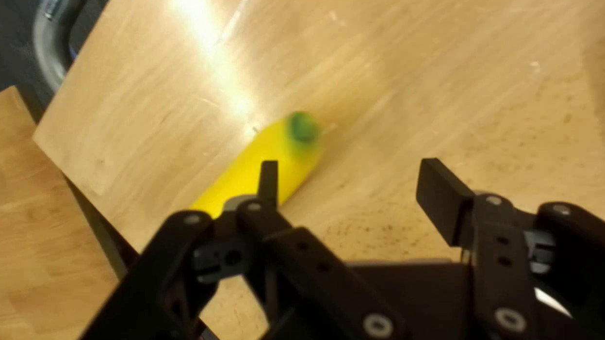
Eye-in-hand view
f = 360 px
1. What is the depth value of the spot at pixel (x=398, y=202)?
8.2 in
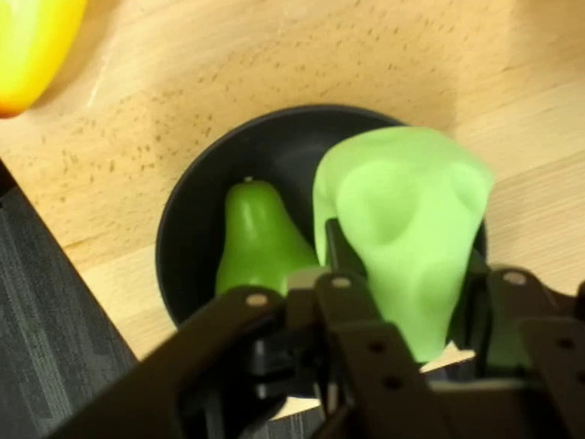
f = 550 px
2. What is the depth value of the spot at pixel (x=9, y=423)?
62.0 in
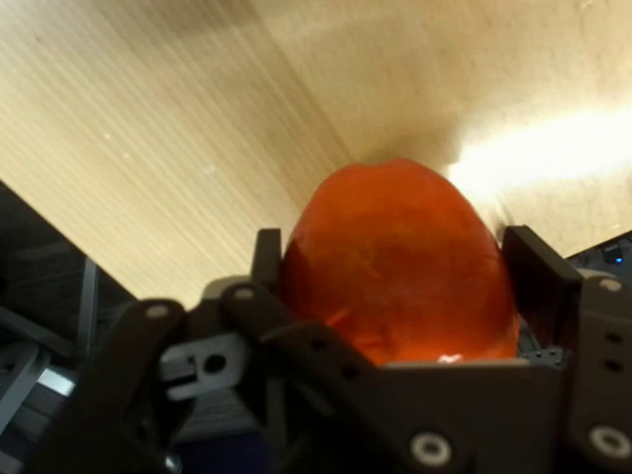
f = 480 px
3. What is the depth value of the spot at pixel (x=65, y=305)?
49.0 in
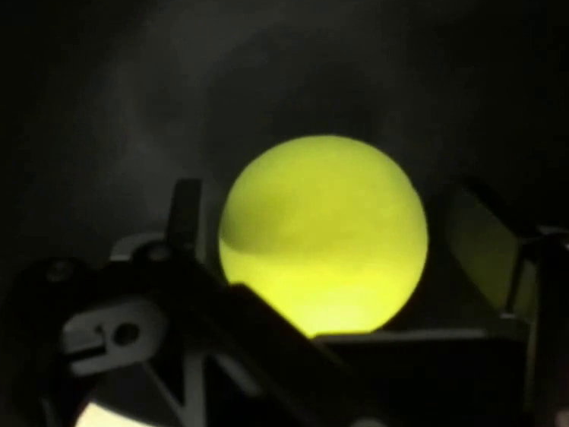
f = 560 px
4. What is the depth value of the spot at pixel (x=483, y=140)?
6.8 in
